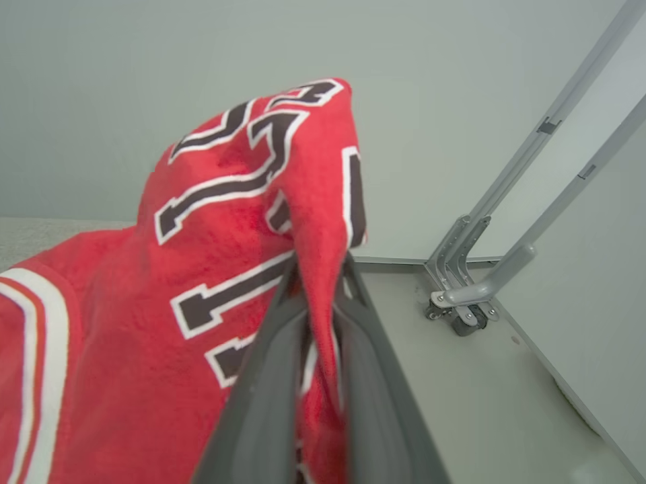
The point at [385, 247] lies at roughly 32 in from the camera.
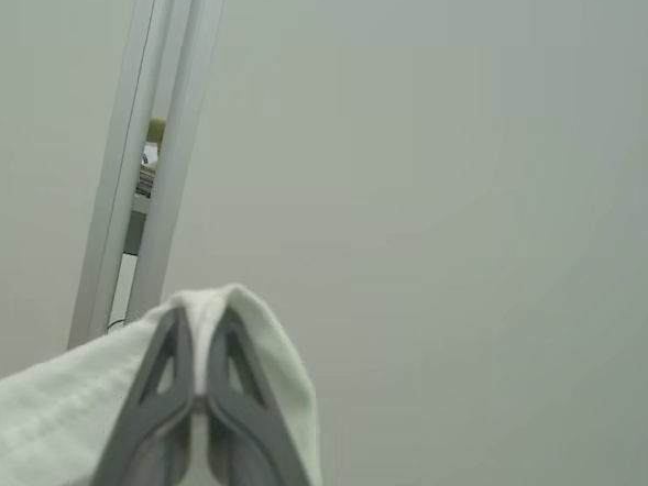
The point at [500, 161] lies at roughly 23 in from the camera.
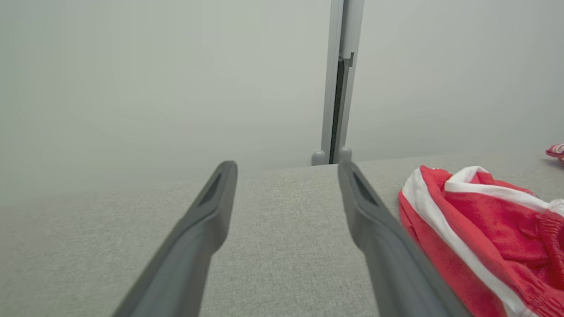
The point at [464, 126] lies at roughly 31 in from the camera.
